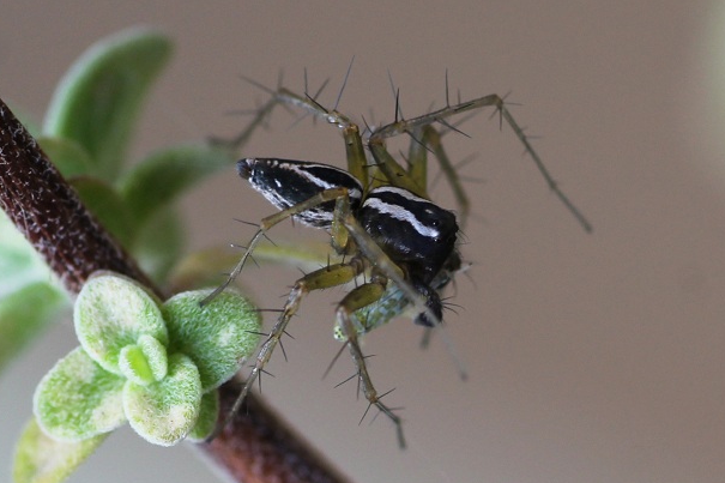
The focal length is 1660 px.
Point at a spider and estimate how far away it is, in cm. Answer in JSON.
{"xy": [372, 224], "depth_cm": 5.2}
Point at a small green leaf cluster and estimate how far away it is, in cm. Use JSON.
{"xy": [132, 374], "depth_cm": 4.5}
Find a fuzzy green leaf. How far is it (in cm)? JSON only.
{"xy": [107, 95], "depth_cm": 5.5}
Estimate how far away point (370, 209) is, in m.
0.052
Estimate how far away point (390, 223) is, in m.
0.052
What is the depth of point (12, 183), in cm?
4.3
